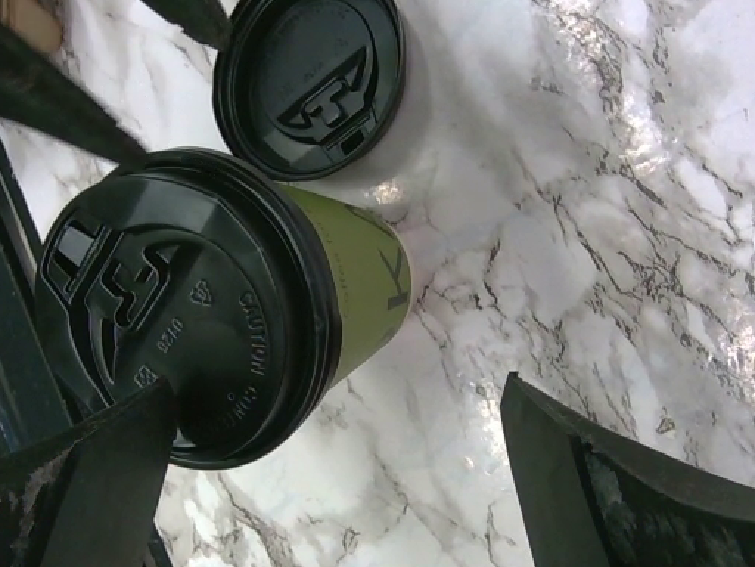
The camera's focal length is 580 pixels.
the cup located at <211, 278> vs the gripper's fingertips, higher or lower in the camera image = higher
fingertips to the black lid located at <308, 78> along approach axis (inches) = 6
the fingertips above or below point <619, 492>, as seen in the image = above
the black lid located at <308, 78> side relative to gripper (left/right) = left
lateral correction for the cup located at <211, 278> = left
